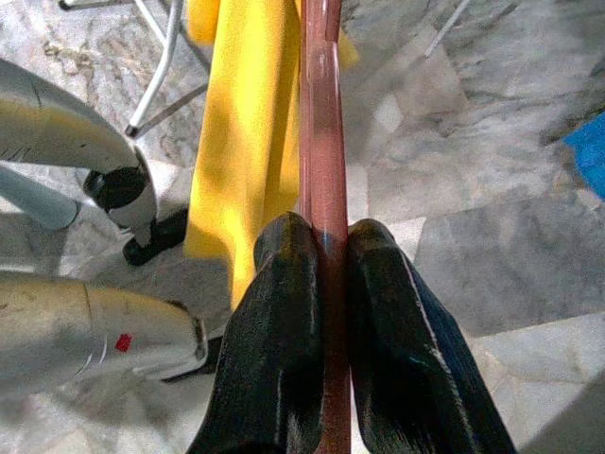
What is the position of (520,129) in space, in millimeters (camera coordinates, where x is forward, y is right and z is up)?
(1070, 612, 263)

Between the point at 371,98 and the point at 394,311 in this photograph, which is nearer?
the point at 394,311

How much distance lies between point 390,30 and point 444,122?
36.3cm

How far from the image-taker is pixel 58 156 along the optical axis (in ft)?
1.501

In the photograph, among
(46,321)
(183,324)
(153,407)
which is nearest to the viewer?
(46,321)

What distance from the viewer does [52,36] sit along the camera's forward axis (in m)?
1.170

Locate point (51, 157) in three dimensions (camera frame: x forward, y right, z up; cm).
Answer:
(45.2, -29.6, 7.7)

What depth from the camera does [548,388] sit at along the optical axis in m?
0.836

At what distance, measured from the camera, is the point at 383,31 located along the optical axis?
1.192 m

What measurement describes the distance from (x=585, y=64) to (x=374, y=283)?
4.839ft

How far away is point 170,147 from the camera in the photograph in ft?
3.373

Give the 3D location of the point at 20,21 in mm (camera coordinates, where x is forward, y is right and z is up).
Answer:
(1188, -868, 622)

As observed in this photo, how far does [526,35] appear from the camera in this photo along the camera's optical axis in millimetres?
1209

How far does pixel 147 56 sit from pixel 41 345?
3.538ft

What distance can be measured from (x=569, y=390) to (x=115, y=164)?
100.0 centimetres

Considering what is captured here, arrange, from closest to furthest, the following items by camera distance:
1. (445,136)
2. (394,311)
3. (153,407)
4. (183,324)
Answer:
(394,311) → (183,324) → (153,407) → (445,136)

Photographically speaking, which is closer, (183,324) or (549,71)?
(183,324)

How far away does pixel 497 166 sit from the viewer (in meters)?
1.025

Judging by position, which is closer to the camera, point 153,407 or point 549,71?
point 153,407

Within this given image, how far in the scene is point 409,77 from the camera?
1128 mm

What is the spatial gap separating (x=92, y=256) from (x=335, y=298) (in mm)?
970

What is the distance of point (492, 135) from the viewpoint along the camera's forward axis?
3.479 ft

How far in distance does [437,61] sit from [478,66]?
0.126 meters
